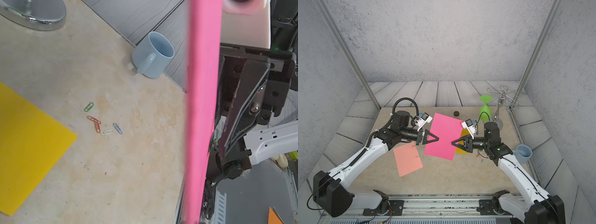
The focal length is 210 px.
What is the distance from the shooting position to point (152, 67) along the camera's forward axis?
0.582 metres

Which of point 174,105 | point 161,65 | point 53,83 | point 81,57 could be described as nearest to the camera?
point 53,83

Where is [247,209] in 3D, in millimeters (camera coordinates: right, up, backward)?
(292, -268, -566)

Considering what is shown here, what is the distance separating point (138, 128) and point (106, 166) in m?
0.117

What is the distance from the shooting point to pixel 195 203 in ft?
0.241

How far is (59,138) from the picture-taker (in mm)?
388

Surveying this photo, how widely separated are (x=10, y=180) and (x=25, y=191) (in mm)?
24

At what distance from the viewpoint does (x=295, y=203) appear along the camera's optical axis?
0.751 meters

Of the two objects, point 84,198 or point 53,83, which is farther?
point 53,83

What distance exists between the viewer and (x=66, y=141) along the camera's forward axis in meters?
0.393

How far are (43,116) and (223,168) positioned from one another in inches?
14.93

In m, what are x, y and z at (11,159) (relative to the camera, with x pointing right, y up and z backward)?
(-0.191, -0.063, -0.338)

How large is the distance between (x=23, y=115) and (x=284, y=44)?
15.83 inches

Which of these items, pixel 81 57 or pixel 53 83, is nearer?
pixel 53 83

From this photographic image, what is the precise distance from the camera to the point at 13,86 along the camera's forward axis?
394 millimetres

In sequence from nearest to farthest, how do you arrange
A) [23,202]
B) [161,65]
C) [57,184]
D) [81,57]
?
[23,202] → [57,184] → [81,57] → [161,65]

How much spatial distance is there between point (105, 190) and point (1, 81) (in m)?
0.240

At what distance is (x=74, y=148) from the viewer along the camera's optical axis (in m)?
0.394

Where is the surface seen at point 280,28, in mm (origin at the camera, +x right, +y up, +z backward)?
(161, 96, -225)

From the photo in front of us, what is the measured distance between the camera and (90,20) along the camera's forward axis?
1.948 feet

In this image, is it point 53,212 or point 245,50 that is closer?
point 245,50

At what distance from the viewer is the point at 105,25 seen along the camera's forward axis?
61.7 cm

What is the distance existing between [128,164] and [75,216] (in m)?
0.128
